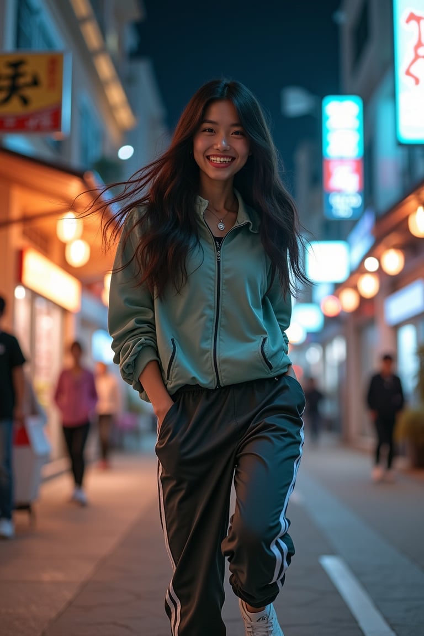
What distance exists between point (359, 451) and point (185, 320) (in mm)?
18130

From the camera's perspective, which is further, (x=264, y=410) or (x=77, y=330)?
(x=77, y=330)

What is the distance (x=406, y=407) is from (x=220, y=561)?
12.5 m

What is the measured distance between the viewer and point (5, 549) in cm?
620

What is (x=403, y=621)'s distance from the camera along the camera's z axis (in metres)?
4.02

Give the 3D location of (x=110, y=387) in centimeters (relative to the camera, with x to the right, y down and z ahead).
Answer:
(-181, 125, 1441)

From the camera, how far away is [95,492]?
10516 mm

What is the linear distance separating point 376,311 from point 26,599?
16.5 meters

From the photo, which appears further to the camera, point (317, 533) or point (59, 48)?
point (59, 48)

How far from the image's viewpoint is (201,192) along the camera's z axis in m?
3.02

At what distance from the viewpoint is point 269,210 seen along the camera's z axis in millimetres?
2932

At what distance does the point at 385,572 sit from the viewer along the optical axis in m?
5.36

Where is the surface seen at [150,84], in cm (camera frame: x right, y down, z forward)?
(-247, -948, 3275)

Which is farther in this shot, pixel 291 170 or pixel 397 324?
pixel 397 324

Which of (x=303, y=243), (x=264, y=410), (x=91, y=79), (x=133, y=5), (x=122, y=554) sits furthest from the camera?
(x=133, y=5)

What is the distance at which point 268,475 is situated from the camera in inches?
96.1

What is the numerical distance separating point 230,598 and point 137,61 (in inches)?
1128

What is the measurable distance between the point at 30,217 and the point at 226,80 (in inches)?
259

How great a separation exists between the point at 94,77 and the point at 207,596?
60.8ft

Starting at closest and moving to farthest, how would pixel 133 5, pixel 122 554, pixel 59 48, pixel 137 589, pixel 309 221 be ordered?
pixel 137 589 < pixel 122 554 < pixel 59 48 < pixel 133 5 < pixel 309 221

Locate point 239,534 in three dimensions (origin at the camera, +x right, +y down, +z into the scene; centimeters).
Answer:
(8, 63, 236)

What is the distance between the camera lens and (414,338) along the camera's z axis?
16.4m

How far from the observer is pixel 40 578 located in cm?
517
